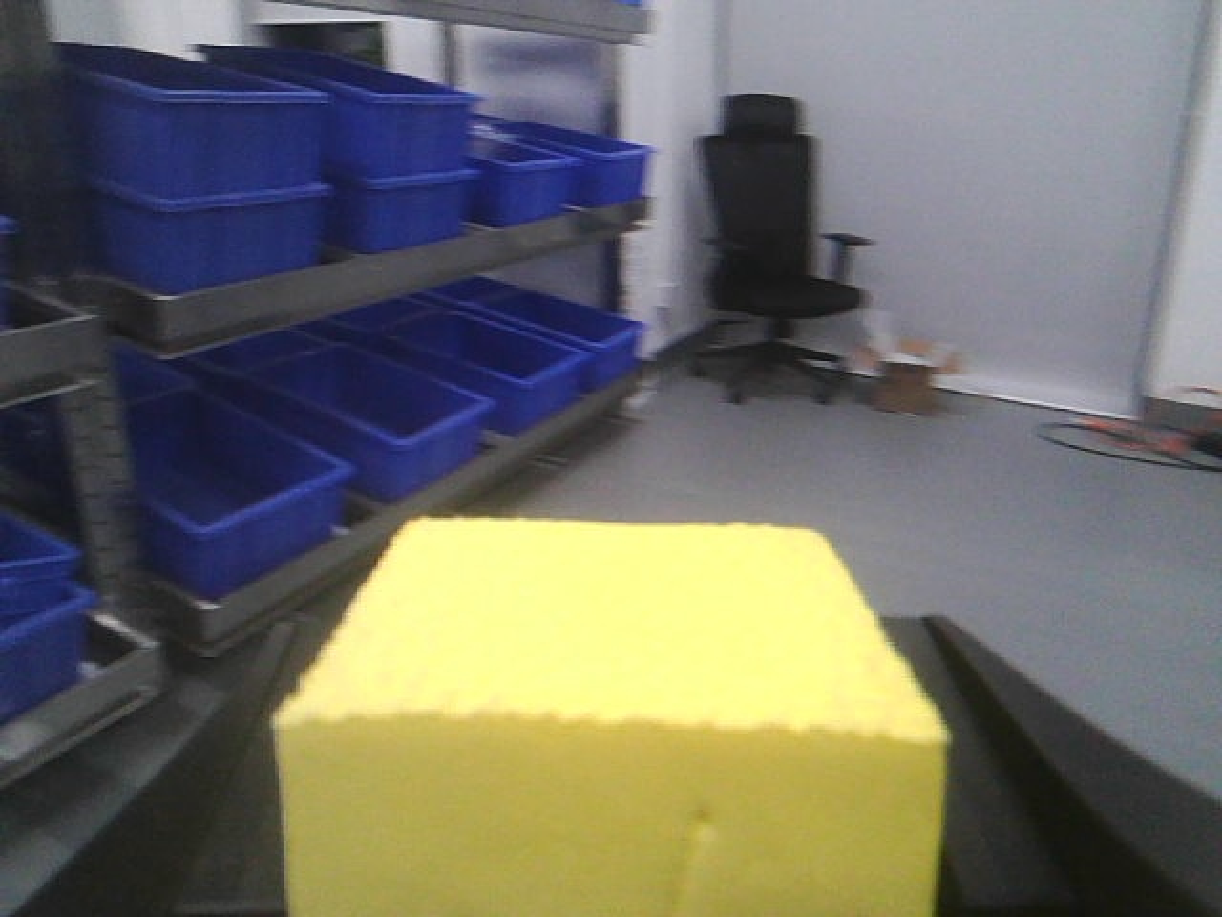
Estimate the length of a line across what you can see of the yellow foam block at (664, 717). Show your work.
Actual size ≈ 5.2 cm
Endpoints: (273, 717), (940, 717)
Apparent size = 940 - 273 = 667 px
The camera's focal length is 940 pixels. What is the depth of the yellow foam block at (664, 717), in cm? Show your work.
Depth = focal length × actual size / apparent size = 940 × 5.2 / 667 = 7.3 cm
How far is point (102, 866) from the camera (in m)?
0.07
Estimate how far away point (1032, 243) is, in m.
3.50
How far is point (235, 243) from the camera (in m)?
1.52
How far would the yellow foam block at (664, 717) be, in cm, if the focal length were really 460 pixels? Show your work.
Depth = focal length × actual size / apparent size = 460 × 5.2 / 667 = 3.6 cm
